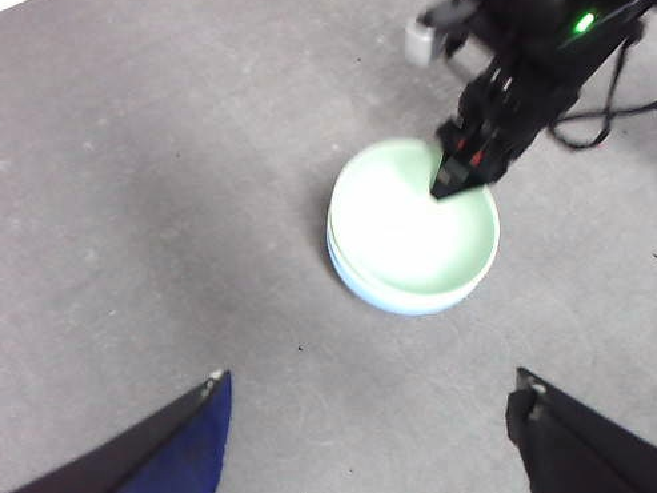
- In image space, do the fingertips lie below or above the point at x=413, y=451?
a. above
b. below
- a
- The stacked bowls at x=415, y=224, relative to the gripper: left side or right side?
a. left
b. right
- b
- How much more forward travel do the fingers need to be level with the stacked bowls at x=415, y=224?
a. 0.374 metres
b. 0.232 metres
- a
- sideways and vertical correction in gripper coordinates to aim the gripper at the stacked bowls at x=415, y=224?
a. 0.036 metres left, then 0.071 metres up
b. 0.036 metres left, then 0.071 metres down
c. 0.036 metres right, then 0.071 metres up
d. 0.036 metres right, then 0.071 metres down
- d
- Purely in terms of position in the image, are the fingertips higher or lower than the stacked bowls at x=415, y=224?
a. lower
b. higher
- a
